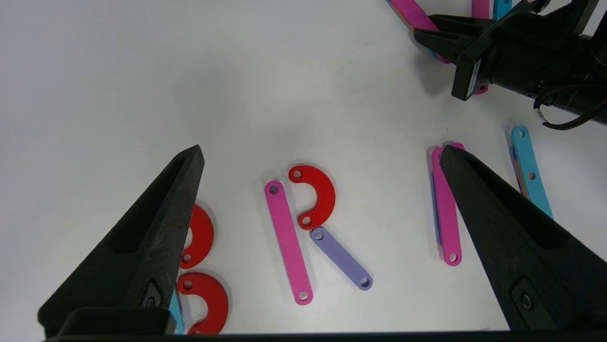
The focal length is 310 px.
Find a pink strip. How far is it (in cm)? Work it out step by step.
Pixel: (275, 190)
Edge pixels: (271, 181), (305, 304)
Apparent span = sqrt((305 - 271)^2 + (304 - 181)^2) = 128 px
True span ≈ 13.1 cm
Distance = focal length * true span / apparent span = 310 * 13.1 / 128 = 31.7 cm
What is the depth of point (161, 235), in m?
0.083
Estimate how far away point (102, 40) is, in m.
0.323
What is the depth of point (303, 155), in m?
0.334
